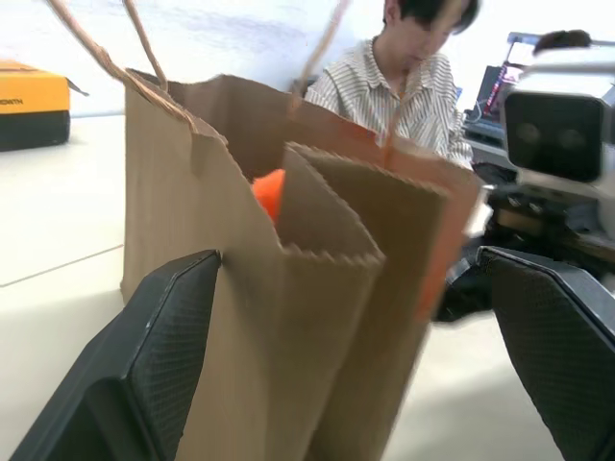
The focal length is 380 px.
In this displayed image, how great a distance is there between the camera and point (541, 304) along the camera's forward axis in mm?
75

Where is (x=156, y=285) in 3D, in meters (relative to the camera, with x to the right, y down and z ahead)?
(-0.028, 0.010, 0.071)

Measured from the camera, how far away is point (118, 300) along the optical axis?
0.277 metres

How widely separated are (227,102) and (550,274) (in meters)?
0.211

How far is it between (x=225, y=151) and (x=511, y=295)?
77 mm

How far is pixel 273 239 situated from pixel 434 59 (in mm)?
1070

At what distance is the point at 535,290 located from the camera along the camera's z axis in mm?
77

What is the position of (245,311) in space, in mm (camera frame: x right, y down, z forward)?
(-15, 20, 96)

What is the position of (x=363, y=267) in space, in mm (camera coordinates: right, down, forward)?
(13, 8, 81)

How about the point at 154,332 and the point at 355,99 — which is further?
the point at 355,99

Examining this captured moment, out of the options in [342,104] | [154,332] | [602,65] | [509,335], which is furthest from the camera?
[342,104]

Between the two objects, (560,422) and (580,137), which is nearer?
(560,422)

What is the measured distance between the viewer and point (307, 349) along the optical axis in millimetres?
89

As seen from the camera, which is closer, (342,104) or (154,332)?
(154,332)

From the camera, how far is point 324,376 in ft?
0.309

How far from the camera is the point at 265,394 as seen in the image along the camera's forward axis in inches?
3.64

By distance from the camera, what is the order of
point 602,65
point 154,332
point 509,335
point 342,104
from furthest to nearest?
point 342,104, point 602,65, point 509,335, point 154,332

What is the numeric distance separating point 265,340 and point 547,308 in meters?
0.059

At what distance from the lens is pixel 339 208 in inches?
3.50

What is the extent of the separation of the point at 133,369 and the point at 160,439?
1.5 cm

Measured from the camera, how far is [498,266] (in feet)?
0.301

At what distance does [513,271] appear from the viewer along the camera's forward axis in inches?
3.34

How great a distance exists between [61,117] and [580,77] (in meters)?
0.580
